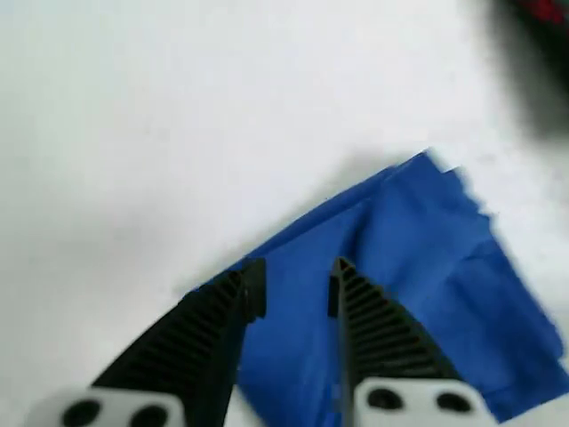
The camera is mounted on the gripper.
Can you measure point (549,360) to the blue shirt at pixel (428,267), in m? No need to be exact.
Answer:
I get 0.08 m.
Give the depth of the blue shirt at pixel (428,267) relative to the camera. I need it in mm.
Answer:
Depth: 231 mm.
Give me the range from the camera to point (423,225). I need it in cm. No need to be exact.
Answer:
The depth is 23 cm.
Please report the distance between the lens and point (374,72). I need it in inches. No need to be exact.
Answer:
The camera is 9 in from point (374,72).
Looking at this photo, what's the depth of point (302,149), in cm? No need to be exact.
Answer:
The camera is 24 cm from point (302,149).
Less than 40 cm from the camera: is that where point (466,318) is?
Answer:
yes
